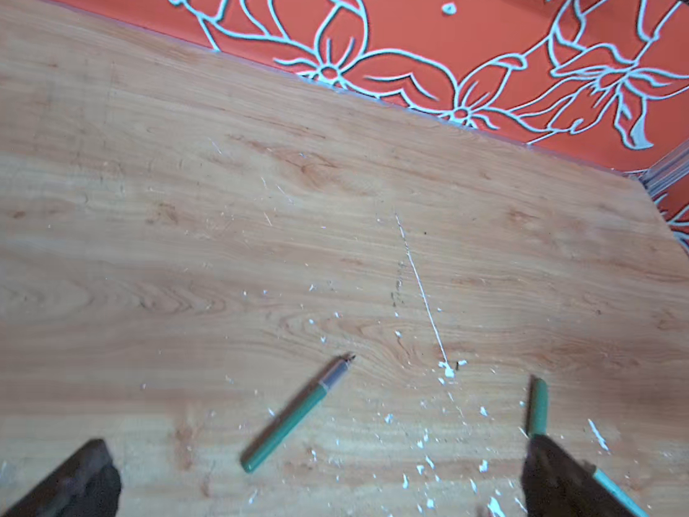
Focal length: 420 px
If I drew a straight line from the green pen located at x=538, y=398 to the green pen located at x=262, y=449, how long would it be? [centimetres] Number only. 28.5
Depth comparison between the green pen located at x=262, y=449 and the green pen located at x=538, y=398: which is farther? green pen located at x=538, y=398
